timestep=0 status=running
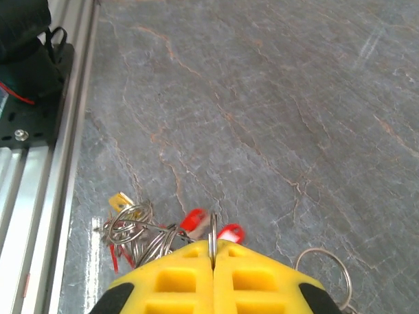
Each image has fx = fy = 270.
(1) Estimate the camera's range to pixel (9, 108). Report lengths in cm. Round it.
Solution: Roughly 34 centimetres from the viewpoint.
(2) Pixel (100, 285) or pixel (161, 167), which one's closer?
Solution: Pixel (100, 285), by the look of it.
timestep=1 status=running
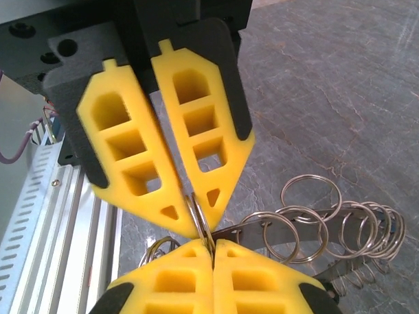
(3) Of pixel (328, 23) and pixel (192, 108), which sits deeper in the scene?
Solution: Pixel (328, 23) is the farther one.
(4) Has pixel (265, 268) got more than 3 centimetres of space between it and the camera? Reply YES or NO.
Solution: YES.
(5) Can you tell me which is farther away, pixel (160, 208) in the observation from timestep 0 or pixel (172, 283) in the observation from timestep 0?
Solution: Farther: pixel (160, 208) in the observation from timestep 0
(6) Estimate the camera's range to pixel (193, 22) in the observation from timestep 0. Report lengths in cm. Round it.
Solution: The depth is 49 centimetres.
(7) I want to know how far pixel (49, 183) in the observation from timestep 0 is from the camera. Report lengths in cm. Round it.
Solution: I'd say 30 centimetres.
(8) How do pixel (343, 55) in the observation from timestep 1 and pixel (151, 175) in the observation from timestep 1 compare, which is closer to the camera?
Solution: The nearer one is pixel (151, 175) in the observation from timestep 1.
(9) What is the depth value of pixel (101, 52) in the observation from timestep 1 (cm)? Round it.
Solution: I'd estimate 8 centimetres.
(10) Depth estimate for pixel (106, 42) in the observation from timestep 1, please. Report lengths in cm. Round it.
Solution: Somewhere near 8 centimetres.
